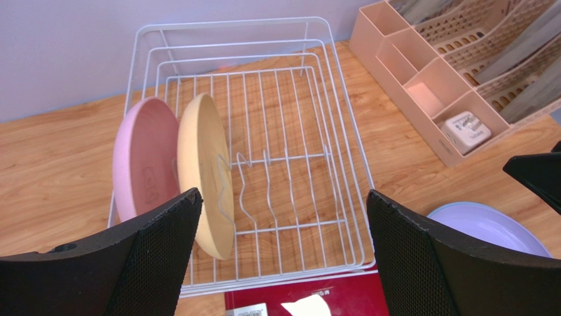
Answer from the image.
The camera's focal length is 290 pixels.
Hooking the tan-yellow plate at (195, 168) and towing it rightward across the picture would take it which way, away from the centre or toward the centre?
toward the centre
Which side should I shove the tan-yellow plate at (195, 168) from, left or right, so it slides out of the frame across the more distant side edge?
left
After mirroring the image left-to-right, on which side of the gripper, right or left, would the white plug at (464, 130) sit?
left
